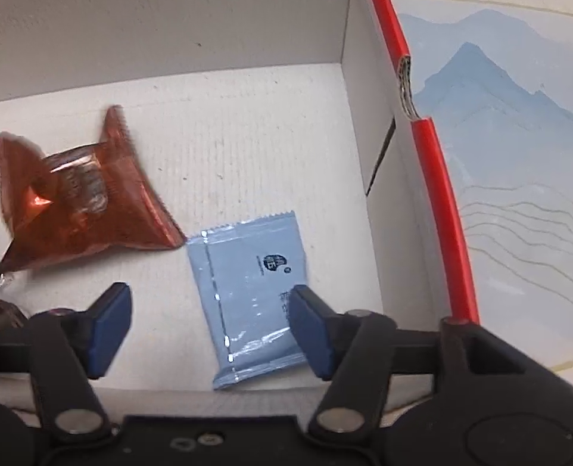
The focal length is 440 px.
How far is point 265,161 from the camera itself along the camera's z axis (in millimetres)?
259

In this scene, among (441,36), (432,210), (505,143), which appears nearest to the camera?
(432,210)

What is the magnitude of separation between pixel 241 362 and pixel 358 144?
0.461ft

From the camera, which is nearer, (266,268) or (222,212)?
(266,268)

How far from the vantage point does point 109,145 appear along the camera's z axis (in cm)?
21.5

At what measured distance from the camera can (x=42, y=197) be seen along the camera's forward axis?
0.20m

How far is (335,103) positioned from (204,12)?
0.324 feet

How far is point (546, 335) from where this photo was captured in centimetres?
22.7

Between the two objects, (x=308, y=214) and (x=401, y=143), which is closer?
(x=401, y=143)

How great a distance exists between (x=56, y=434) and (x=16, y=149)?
0.670 feet

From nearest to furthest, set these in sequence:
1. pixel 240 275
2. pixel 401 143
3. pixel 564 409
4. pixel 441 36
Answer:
1. pixel 564 409
2. pixel 401 143
3. pixel 240 275
4. pixel 441 36

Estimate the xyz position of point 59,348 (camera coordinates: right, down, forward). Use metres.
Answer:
(-0.042, 0.023, 0.075)

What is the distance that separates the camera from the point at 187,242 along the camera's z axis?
0.790ft

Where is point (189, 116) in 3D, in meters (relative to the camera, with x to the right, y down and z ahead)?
(-0.060, -0.073, 0.268)

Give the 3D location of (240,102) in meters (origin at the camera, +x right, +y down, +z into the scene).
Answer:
(-0.028, -0.082, 0.272)

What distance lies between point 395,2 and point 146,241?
0.26 metres

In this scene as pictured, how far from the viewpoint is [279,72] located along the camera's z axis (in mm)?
280

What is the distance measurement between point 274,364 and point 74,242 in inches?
4.60

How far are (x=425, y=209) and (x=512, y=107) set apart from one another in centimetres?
19.1

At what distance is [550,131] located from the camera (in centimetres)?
27.5

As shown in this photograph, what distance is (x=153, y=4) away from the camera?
8.63 inches

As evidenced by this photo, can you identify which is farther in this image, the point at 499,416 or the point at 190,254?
the point at 190,254

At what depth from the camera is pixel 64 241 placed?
0.673 ft
